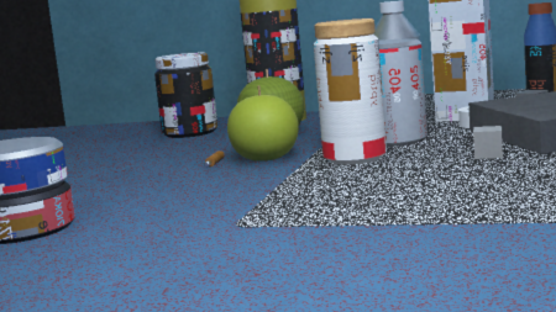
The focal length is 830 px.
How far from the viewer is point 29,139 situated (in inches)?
27.97

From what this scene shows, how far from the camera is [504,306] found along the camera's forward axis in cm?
44.0

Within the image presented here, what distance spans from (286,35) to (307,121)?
4.66 inches

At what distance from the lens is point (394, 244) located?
56.1cm

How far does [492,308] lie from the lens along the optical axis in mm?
439

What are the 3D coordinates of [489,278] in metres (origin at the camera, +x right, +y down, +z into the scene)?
(0.124, 0.071, 0.483)

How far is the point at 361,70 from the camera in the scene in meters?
0.796

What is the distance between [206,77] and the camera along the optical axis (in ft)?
3.517

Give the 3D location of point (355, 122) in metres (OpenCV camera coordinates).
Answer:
(0.075, -0.032, 0.804)

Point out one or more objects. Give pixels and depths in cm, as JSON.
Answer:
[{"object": "box", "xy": [460, 32], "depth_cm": 97.8}, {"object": "block", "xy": [487, 142], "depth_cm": 78.4}, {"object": "can", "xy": [19, 216], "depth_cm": 65.4}, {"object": "bottle", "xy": [541, 49], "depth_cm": 104.8}]

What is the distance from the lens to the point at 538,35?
3.431 ft

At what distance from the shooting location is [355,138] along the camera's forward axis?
0.807 metres
